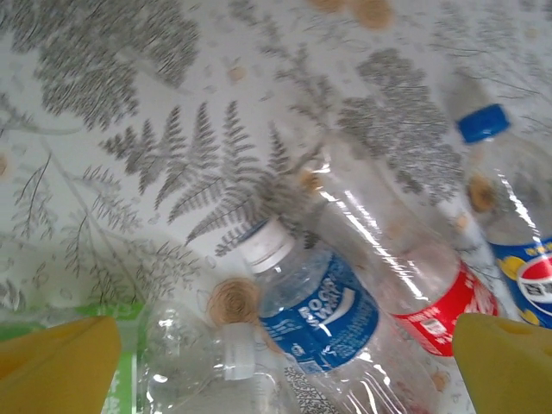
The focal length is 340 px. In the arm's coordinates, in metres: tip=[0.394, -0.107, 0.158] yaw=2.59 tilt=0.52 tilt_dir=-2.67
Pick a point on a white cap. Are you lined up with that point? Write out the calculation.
White cap: at (268, 247)
Going straight down, the gripper lands at: (224, 255)
Error right in the picture ~ 0.020 m
Error up in the picture ~ 0.011 m
Picture right, in the arm's axes = (cos(yaw), sin(yaw)) = (cos(2.59), sin(2.59)) = (-0.852, 0.524)
Picture up, in the arm's axes = (-sin(yaw), cos(yaw)) = (-0.524, -0.852)
Move = error right * picture right + error up * picture up = 0.020 * (-0.852, 0.524) + 0.011 * (-0.524, -0.852) = (-0.023, 0.001) m
New position = tip + move = (0.394, -0.107) + (-0.023, 0.001) = (0.371, -0.106) m
Length of the move = sqrt((-0.023)**2 + 0.001**2) = 0.023 m
Lined up (within 0.02 m)? 0.023 >= 0.02, so no
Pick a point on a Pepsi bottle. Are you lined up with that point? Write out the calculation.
Pepsi bottle: at (517, 260)
Going straight down, the gripper lands at: (224, 255)
Error right in the picture ~ 0.206 m
Error up in the picture ~ -0.008 m
Picture right, in the arm's axes = (cos(yaw), sin(yaw)) = (cos(2.59), sin(2.59)) = (-0.852, 0.524)
Picture up, in the arm's axes = (-sin(yaw), cos(yaw)) = (-0.524, -0.852)
Move = error right * picture right + error up * picture up = 0.206 * (-0.852, 0.524) + (-0.008) * (-0.524, -0.852) = (-0.171, 0.115) m
New position = tip + move = (0.394, -0.107) + (-0.171, 0.115) = (0.223, 0.008) m
Length of the move = sqrt((-0.171)**2 + 0.115**2) = 0.206 m
Lined up (within 0.02 m)? 0.206 >= 0.02, so no
